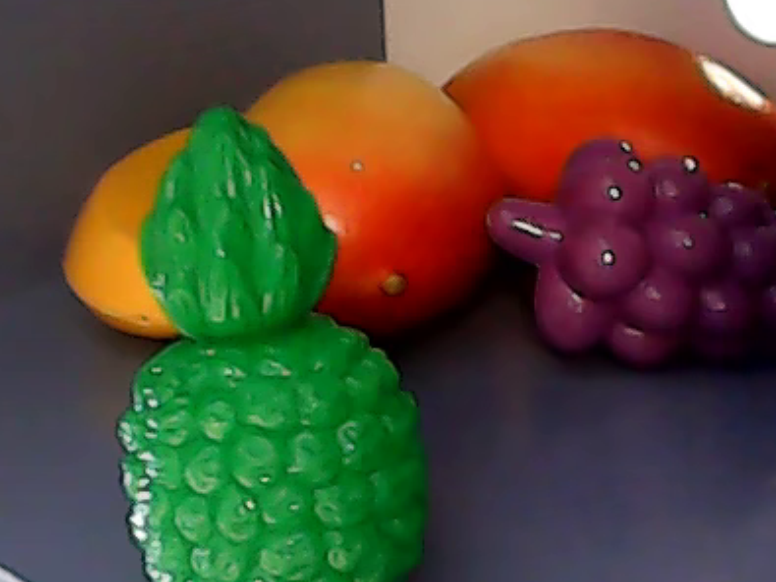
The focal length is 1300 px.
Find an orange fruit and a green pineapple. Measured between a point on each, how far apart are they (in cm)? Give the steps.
Orange fruit: pixel (395, 168), depth ≈ 26.3 cm
Green pineapple: pixel (270, 431), depth ≈ 16.6 cm
Offset across the image ≈ 5.7 cm
Depth offset = 26.3 − 16.6 = 9.7 cm
Total distance = √(offset across the image² + depth offset²) = √(5.7² + 9.7²) = 11.3 cm
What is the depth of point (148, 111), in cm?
36.3
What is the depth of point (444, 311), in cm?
28.4
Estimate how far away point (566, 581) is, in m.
0.200
